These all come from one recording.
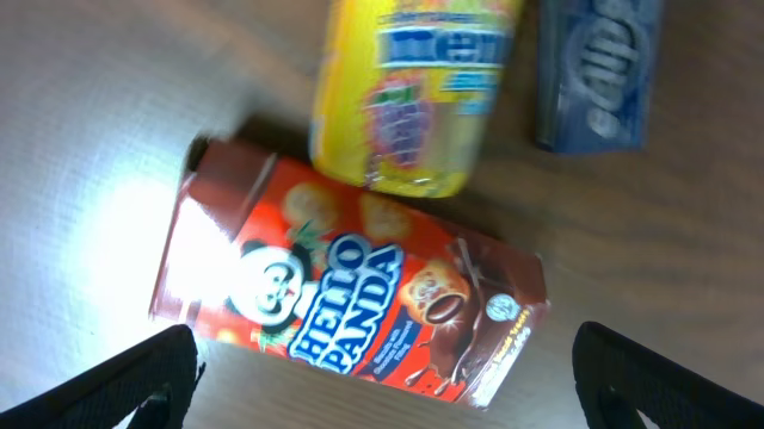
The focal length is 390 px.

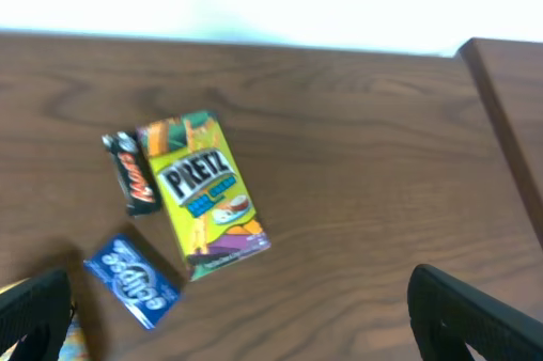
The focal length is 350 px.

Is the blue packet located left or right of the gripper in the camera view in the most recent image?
left
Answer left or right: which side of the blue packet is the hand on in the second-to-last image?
left
